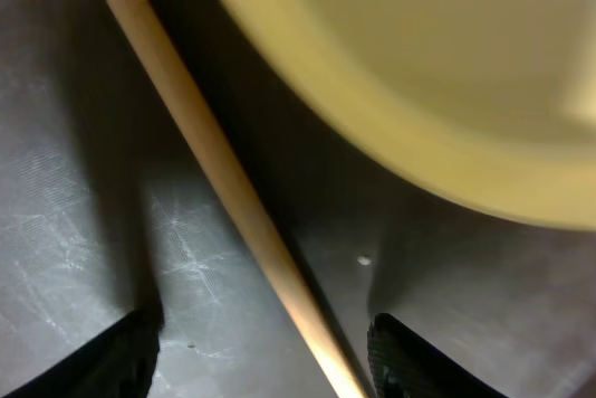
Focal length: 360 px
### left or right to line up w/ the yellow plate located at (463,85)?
Right, I think.

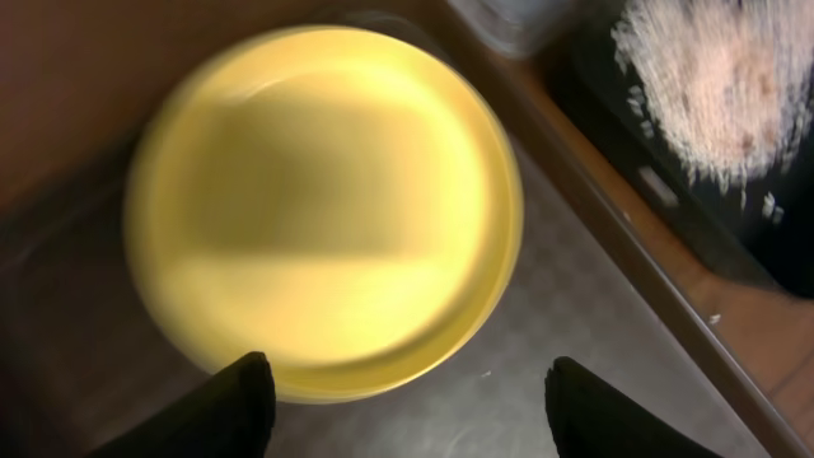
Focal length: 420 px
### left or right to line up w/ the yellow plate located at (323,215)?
Left, I think.

